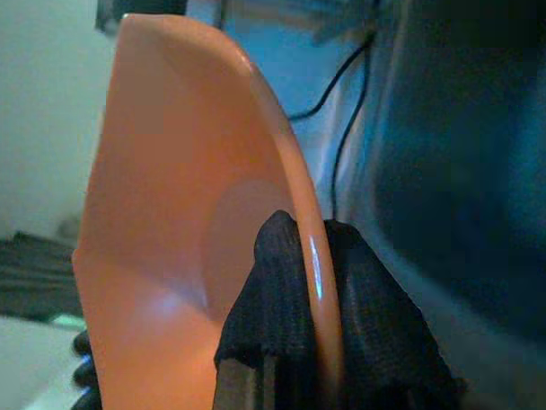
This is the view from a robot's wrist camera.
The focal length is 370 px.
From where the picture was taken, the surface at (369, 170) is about 42.3cm away.
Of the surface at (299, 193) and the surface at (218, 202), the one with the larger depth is the surface at (218, 202).
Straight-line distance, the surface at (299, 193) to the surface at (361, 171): 37.5cm.
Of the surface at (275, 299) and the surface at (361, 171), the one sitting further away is the surface at (361, 171).
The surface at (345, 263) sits 6.9cm from the camera.
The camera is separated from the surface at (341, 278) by 6.7cm.
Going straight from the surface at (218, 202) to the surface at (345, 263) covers 10.5cm.
